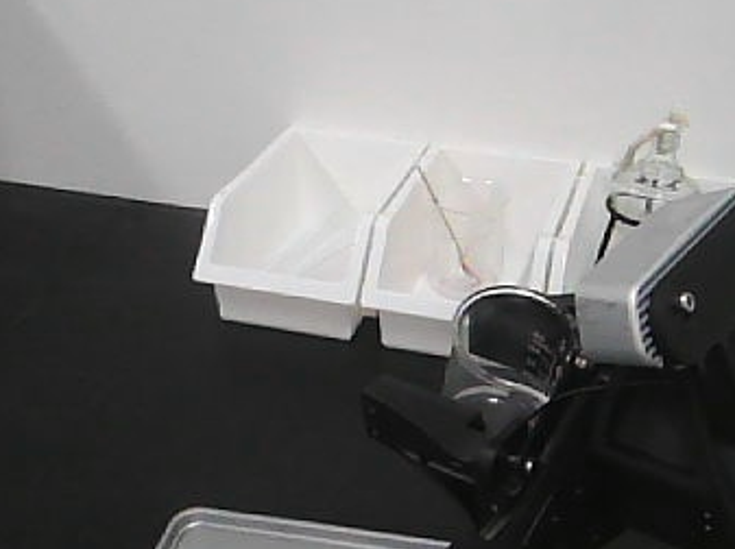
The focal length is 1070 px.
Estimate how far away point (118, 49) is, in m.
1.179
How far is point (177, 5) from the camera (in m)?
1.137
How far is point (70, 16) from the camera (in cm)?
118.5
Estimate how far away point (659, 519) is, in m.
0.333
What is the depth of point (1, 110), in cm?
126.9
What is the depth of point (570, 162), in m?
1.063
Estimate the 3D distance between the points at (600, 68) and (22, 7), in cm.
64.8
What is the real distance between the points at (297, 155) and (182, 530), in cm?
47.2
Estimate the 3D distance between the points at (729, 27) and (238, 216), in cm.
48.2
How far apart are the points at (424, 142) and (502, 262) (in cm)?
14.9
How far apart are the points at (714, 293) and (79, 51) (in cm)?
102.9
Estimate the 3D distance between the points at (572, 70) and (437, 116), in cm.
15.0
